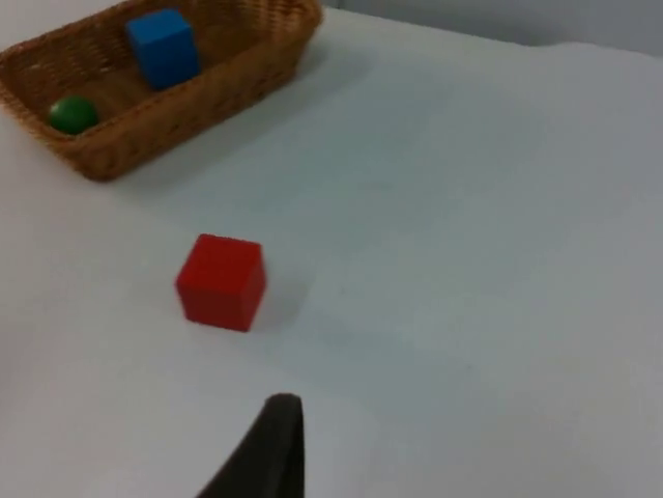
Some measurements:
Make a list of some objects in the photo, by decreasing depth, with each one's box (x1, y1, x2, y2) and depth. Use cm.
blue cube: [126, 8, 201, 90]; 61.9 cm
brown wicker basket: [0, 0, 322, 181]; 59.1 cm
green ball: [49, 95, 99, 135]; 56.0 cm
red cube: [176, 234, 266, 332]; 43.2 cm

